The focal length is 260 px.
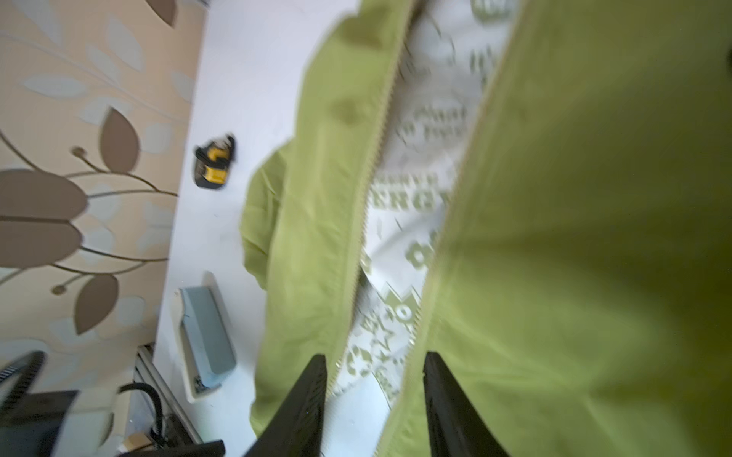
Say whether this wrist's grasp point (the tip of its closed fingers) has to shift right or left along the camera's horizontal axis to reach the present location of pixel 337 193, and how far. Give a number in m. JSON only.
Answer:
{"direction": "left", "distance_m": 0.025}

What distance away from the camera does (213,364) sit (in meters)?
0.342

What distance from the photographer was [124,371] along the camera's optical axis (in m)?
0.561

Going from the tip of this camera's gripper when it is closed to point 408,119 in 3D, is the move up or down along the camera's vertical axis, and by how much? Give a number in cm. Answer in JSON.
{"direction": "up", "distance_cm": 11.0}

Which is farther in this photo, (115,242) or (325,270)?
(115,242)

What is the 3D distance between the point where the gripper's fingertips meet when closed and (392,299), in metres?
0.089

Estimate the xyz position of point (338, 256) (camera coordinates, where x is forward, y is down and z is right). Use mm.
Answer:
(190, 24, -27)

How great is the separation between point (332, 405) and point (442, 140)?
0.851 ft

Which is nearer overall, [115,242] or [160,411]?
[160,411]

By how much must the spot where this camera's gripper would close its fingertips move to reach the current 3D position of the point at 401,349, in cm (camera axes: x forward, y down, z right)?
(10.9, 4.4, 2.2)

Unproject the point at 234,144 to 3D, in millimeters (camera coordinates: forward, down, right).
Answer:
(408, -116, -224)

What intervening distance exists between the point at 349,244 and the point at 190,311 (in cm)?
33.8

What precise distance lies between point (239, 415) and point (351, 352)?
24.7 cm

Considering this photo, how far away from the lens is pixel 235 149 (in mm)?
407

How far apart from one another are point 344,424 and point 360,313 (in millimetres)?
119

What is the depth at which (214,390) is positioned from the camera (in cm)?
37.0

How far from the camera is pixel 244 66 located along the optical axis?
1.344 feet

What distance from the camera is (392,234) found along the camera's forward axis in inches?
6.54

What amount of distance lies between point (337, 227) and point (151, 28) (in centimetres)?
63.3

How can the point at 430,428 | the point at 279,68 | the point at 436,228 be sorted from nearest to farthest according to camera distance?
the point at 430,428 → the point at 436,228 → the point at 279,68

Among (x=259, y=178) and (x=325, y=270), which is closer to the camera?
(x=325, y=270)

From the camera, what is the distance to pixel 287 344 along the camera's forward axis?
0.784 ft

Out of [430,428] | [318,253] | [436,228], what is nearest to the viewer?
[430,428]

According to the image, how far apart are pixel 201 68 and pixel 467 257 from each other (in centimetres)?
61.6

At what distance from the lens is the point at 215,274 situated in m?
0.413

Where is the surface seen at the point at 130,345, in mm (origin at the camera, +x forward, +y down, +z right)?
(562, 254, -537)

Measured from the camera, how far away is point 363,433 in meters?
0.237
